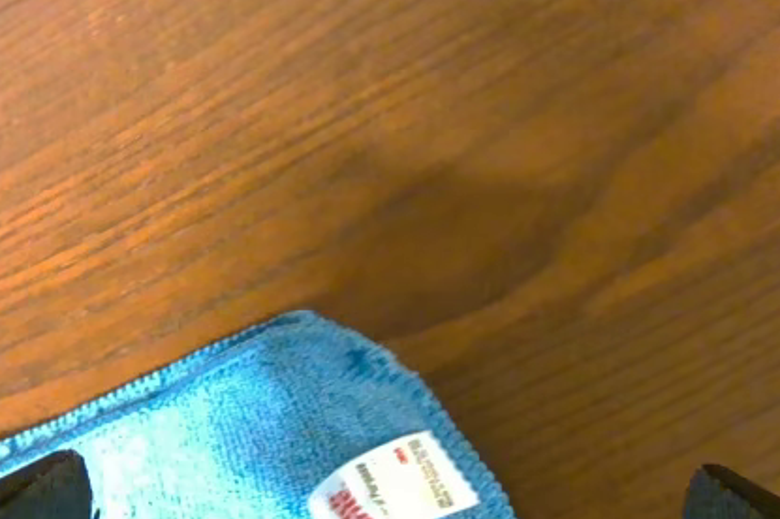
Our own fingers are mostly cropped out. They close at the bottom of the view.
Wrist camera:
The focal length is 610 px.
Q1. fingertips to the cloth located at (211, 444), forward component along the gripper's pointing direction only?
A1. 2 inches

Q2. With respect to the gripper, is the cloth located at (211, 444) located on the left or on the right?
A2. left

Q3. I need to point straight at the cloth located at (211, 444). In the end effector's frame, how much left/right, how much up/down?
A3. left by 2 inches, down by 1 inch

